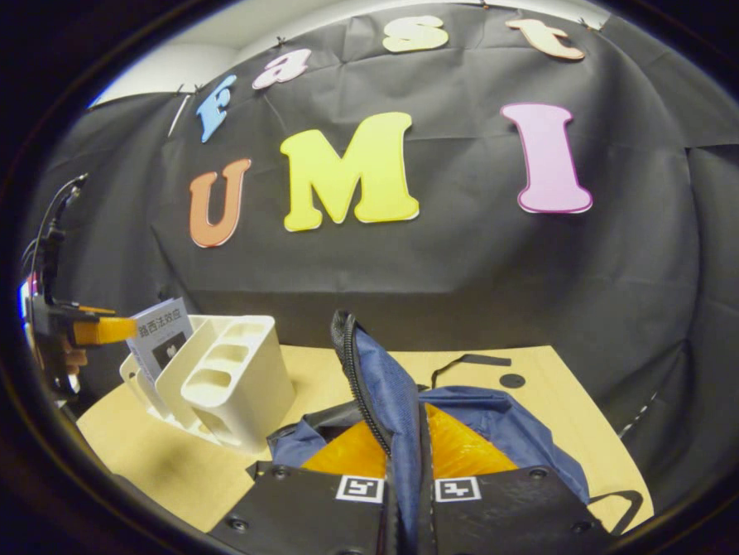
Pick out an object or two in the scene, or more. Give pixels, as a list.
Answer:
- table (163, 458)

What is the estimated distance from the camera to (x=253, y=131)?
2.219ft

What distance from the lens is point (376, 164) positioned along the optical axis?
573mm

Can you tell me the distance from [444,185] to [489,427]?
1.670 feet

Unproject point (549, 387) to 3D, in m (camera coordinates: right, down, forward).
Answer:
(0.343, 0.233, 0.400)

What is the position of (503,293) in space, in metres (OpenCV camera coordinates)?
(0.286, 0.033, 0.533)

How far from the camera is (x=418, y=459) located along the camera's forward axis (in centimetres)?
7.9

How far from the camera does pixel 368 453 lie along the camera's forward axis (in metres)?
0.085

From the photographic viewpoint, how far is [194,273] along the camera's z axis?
0.833m

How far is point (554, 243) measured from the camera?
0.463 metres

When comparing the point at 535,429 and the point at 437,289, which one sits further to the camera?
the point at 437,289

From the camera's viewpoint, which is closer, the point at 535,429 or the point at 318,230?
the point at 535,429

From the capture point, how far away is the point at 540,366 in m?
0.479

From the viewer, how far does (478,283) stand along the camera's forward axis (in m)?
0.539

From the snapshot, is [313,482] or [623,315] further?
[623,315]

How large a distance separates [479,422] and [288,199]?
0.688m

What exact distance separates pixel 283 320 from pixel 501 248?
0.590 m

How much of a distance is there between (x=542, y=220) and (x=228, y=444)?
73.2 cm
